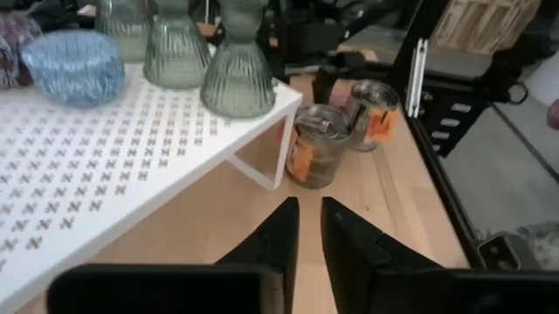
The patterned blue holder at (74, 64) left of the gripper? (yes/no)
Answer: yes
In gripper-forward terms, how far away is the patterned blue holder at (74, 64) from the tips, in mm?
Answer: Looks like 114 millimeters.
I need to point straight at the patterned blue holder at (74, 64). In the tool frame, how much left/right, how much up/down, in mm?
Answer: Move 159 millimeters left and 51 millimeters up.
